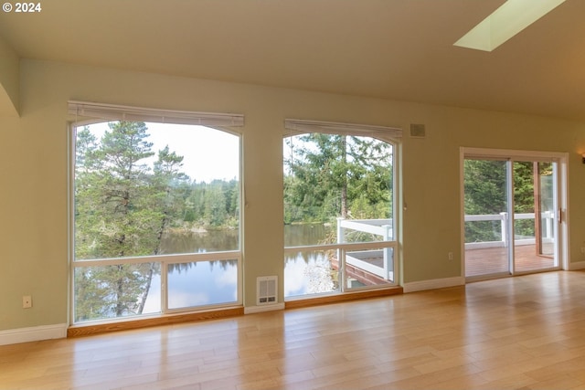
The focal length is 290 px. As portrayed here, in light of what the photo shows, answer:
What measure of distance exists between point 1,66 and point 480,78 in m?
4.94

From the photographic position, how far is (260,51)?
2.87 m

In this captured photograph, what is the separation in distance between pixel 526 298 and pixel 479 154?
2146 mm

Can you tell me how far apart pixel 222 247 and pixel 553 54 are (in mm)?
4390

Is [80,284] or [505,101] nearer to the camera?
[80,284]

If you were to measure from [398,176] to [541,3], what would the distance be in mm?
2247

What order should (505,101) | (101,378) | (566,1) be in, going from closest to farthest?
(101,378) < (566,1) < (505,101)

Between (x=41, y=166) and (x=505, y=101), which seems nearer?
(x=41, y=166)

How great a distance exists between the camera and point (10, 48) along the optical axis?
8.44 ft

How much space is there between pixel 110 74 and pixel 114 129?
55 centimetres

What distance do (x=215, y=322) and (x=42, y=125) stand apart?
260cm

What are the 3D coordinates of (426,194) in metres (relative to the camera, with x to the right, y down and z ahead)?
(1.95, -0.01, 4.23)

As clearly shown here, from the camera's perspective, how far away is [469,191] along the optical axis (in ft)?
14.9

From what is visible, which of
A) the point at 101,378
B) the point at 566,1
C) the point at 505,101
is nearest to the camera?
the point at 101,378

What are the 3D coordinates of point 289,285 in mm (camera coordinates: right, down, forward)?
(-40, 1135, 3643)

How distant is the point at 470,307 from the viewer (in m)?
3.48

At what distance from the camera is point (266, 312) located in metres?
3.40

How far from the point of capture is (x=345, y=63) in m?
3.13

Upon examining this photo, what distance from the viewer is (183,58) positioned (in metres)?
2.89

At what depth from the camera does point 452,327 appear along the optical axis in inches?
116

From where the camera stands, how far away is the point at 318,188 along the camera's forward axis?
3785 mm

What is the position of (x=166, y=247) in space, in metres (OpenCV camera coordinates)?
(-1.40, 0.58, 3.23)
